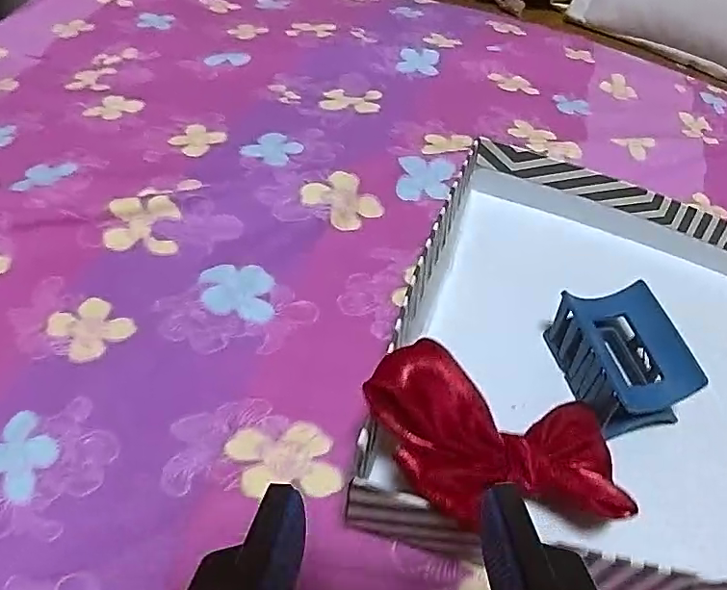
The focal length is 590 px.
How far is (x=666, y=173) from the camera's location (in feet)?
1.278

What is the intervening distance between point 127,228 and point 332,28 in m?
0.341

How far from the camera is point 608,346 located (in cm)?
23.3

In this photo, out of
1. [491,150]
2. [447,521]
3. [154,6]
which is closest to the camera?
[447,521]

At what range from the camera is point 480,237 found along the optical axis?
1.044 ft

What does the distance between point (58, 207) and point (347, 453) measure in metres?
0.225

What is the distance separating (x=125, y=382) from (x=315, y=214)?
0.454 feet

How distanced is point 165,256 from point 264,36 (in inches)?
12.41

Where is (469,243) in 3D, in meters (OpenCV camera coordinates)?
(0.056, -0.028, 0.313)

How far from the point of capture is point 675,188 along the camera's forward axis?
38.5 centimetres

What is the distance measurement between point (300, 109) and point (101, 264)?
0.193m

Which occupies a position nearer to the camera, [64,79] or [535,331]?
[535,331]

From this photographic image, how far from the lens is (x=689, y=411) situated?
246 mm

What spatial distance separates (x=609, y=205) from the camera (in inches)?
12.77

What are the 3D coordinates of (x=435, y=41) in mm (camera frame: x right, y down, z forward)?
(67, -248, 538)

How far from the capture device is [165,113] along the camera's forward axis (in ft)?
1.303

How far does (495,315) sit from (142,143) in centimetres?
25.3

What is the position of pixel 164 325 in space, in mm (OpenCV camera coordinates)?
(-90, 13, 258)

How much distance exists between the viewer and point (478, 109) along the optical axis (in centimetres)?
43.9

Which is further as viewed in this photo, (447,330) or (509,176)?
(509,176)

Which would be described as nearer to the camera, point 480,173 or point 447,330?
point 447,330

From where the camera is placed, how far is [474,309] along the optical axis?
10.97 inches

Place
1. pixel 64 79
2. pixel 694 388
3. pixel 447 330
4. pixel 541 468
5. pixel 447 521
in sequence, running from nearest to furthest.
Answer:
pixel 447 521 < pixel 541 468 < pixel 694 388 < pixel 447 330 < pixel 64 79
